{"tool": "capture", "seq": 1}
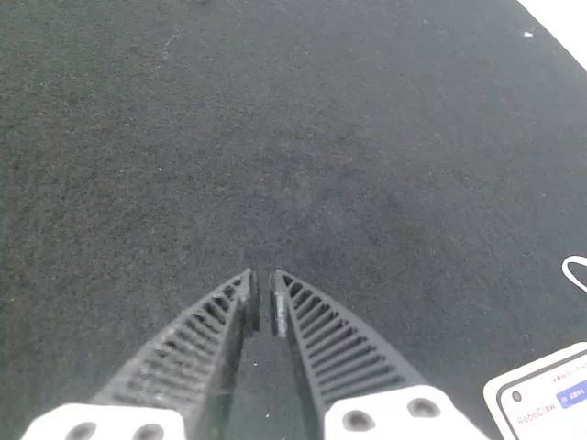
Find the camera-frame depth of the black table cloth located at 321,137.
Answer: 0.284 metres
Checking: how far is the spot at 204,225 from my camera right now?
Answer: 0.240 metres
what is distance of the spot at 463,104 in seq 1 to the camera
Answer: 0.325 metres
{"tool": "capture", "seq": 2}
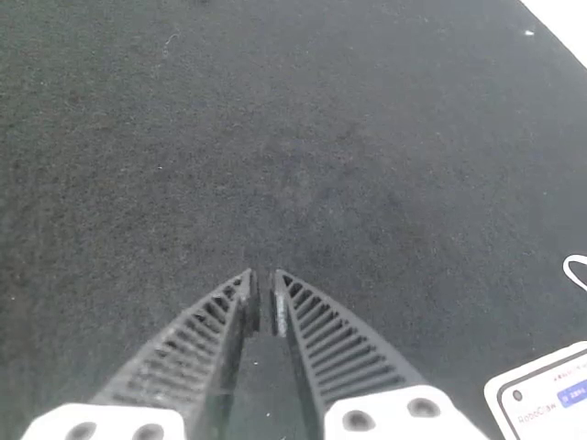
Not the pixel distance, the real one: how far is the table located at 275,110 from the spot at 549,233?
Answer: 0.205 metres
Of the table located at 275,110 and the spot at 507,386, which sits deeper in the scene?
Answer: the table located at 275,110
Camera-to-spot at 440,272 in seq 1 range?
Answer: 0.253 metres
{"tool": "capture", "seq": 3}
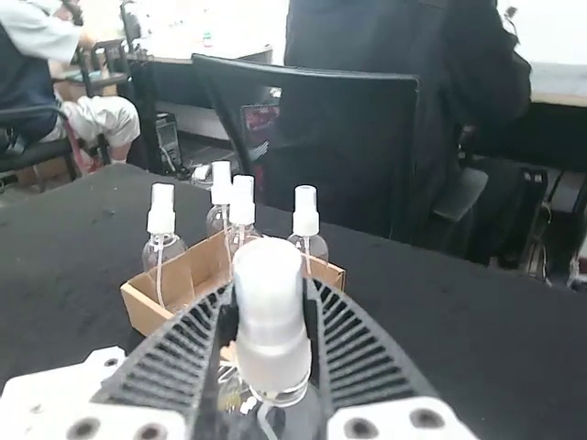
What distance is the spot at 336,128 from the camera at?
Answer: 0.644 metres
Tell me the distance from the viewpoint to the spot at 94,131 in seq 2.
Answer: 0.258 metres
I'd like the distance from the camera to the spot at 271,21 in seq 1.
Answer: 0.328 metres
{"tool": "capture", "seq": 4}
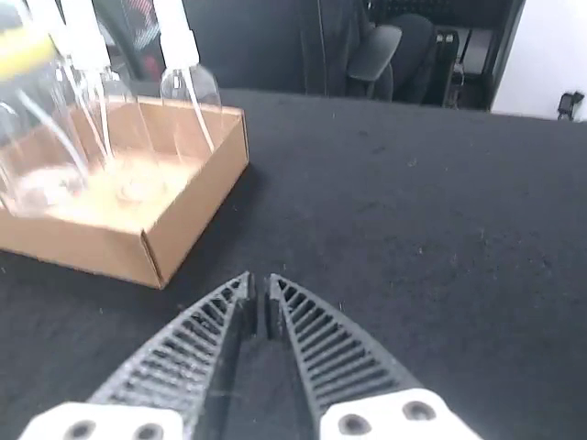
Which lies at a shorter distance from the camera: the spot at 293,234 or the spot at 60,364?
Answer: the spot at 60,364
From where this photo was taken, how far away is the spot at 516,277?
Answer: 0.251 metres
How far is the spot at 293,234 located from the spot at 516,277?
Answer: 0.140 metres
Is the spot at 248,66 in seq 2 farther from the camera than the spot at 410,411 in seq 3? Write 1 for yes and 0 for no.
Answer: 1
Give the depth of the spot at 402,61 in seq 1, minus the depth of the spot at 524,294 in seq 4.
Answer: 0.092 metres
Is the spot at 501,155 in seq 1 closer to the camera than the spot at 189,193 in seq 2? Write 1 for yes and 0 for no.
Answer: 0
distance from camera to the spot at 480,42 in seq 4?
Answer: 1.499 metres
